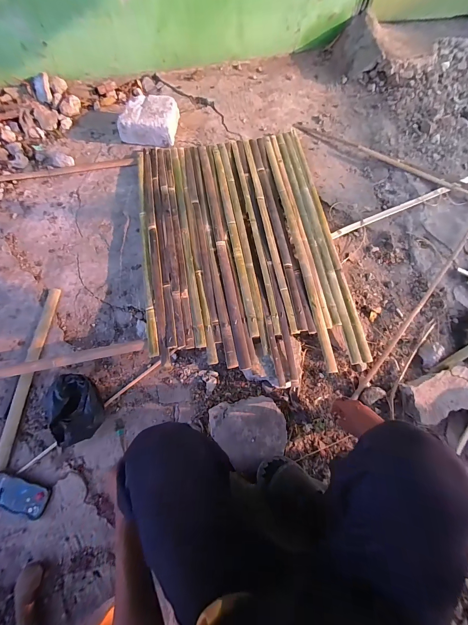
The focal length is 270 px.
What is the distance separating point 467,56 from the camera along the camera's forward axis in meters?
1.432

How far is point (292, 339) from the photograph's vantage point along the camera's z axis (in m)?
0.865

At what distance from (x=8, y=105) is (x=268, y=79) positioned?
125.7 centimetres

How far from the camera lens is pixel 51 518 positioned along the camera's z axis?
748mm

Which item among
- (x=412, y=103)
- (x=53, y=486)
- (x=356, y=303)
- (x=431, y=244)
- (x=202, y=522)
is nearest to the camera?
(x=202, y=522)

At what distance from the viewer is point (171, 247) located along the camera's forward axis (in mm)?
952

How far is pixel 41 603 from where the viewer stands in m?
0.683

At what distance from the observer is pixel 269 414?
799mm

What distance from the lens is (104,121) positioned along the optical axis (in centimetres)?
127.7

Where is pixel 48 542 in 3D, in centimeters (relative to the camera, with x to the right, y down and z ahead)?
(-51.1, 63.2, 73.4)

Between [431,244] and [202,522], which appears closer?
[202,522]

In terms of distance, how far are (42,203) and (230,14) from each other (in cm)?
120.6

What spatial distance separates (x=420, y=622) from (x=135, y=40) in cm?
200.7

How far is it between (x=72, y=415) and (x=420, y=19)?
2.545 m

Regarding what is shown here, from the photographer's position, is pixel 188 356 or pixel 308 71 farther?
pixel 308 71

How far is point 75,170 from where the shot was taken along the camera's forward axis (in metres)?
1.168

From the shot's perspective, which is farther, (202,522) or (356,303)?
(356,303)

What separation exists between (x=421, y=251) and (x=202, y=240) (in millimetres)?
869

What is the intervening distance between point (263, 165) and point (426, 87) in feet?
3.101

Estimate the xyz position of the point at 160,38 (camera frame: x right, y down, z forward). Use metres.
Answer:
(-0.344, -1.284, 1.255)

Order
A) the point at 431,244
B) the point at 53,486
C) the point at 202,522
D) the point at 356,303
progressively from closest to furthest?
the point at 202,522, the point at 53,486, the point at 356,303, the point at 431,244

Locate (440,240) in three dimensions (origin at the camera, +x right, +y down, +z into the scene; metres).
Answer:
(0.835, -0.293, 1.082)

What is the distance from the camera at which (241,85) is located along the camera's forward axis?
1336 mm
